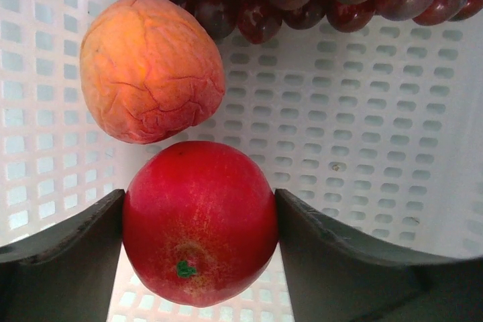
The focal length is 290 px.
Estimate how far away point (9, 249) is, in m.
0.076
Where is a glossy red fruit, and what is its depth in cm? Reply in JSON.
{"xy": [349, 17], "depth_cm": 11.8}
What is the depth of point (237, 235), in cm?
10.4
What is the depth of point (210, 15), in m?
0.130
